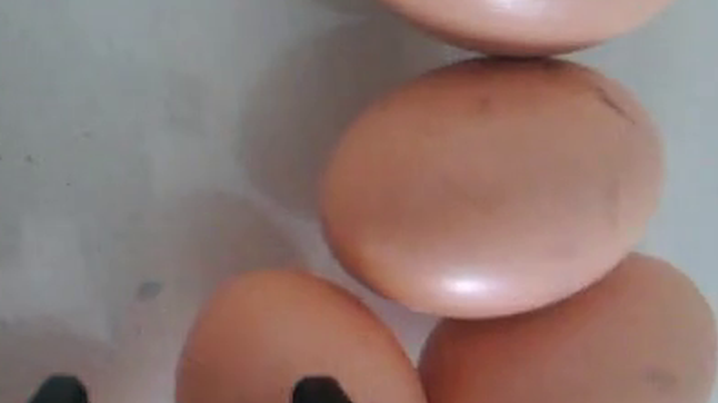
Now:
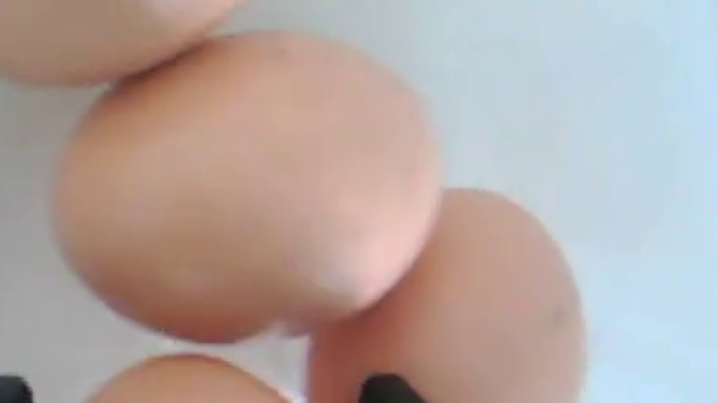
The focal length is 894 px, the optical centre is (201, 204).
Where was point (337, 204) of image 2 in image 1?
[632, 218]
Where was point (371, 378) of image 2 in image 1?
on the gripper
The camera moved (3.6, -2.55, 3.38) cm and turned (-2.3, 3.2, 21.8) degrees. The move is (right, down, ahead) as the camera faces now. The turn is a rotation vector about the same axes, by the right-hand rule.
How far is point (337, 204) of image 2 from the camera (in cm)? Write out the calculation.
Match in image 1: (632, 218)
Lens distortion: small
With the camera's turn undone = (632, 218) rotated by (2.3, -3.2, -21.8) degrees = (543, 35)
Parallax in x = 543 - 337 = 206 px
Pixels from centre = 543 - 201 = 342 px
Depth = (focal length · move right - pixels from centre · move ahead) / parallax = (894 · 3.6 - 342 · 3.38) / 206 = (3218.4 - 1155.96) / 206 = 2062.44 / 206 = 10.0 cm
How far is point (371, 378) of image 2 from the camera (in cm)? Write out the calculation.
Match in image 1: it moves with the camera, so can't triangulate
Estimated depth ≈ 11.8 cm
